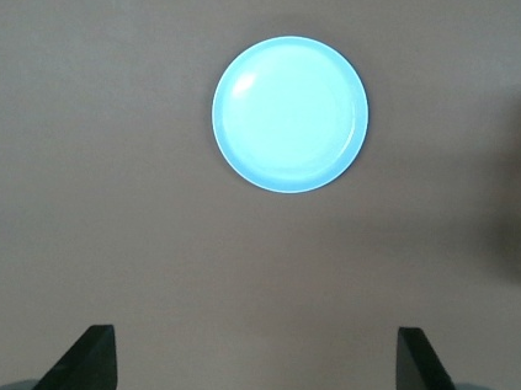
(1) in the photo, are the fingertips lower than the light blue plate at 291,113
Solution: Yes.
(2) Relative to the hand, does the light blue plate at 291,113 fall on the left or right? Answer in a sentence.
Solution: The side of the gripper that the light blue plate at 291,113 is on is the right.
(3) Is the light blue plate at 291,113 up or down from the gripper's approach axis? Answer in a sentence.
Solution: For pointing at the light blue plate at 291,113, the required vertical shift in the tool frame is up.
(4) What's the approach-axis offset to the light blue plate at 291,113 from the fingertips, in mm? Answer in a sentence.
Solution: Along the tool axis, the light blue plate at 291,113 sits beyond the tool tip by 430 mm.
